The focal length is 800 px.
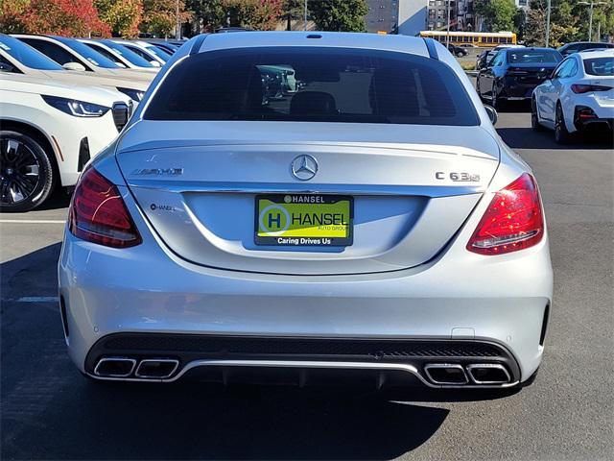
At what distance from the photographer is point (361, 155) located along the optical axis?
302 centimetres

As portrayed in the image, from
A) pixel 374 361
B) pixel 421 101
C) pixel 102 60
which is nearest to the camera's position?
pixel 374 361

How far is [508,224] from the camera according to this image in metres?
3.10

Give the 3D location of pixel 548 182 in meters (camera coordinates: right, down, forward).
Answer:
(3.07, -0.60, 10.23)

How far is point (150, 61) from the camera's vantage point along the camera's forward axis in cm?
1875

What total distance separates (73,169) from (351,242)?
18.8 feet

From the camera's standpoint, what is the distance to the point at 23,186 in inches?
321

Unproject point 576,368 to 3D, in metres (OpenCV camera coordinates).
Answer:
(1.47, 0.75, 4.39)

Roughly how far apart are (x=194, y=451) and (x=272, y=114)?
4.97ft

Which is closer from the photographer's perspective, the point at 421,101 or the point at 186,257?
the point at 186,257

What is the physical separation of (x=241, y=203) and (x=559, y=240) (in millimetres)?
4998

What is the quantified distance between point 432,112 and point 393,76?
37 centimetres

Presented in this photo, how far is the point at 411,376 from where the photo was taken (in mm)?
3029

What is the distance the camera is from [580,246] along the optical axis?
7.12 metres

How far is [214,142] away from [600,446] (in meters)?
2.14

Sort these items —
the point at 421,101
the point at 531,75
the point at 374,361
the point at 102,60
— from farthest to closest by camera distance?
the point at 531,75 > the point at 102,60 > the point at 421,101 > the point at 374,361

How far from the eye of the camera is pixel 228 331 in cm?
299

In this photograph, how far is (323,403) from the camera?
3971mm

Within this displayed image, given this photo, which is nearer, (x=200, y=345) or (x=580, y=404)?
(x=200, y=345)

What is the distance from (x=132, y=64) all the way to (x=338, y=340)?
593 inches

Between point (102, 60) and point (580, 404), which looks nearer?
point (580, 404)

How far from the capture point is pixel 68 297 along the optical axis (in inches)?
125

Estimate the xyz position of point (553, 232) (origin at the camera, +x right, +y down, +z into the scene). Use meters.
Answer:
(2.32, 0.02, 7.59)
